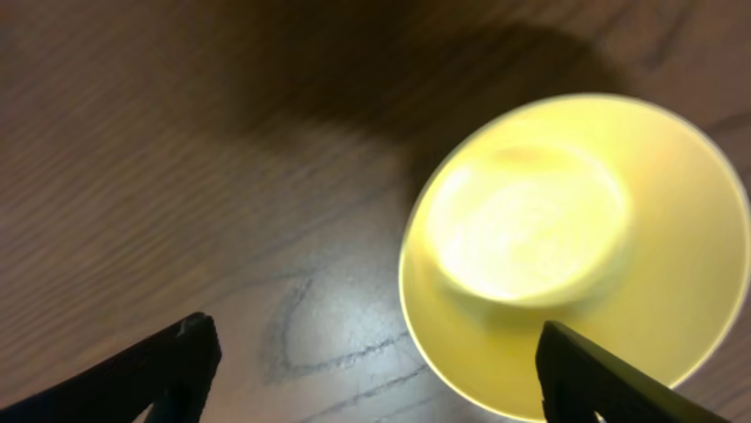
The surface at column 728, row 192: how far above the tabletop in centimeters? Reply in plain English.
It's 4.1 cm up.
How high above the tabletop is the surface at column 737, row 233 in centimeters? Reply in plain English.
Its height is 4.2 cm.
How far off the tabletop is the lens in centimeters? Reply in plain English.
It's 16.9 cm up.
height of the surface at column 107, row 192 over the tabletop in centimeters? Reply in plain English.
It's 0.0 cm up.
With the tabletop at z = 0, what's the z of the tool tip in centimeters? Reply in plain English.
The tips are 8.3 cm up.
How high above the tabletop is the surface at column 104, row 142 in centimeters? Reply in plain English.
Its height is 0.0 cm.
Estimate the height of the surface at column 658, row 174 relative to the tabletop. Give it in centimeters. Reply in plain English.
It's 2.3 cm up.
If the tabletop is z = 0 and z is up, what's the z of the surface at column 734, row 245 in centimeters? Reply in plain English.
It's 4.2 cm up.
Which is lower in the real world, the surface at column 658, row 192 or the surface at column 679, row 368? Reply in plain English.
The surface at column 658, row 192 is lower.
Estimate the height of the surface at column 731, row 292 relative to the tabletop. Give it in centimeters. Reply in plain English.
Its height is 4.4 cm.
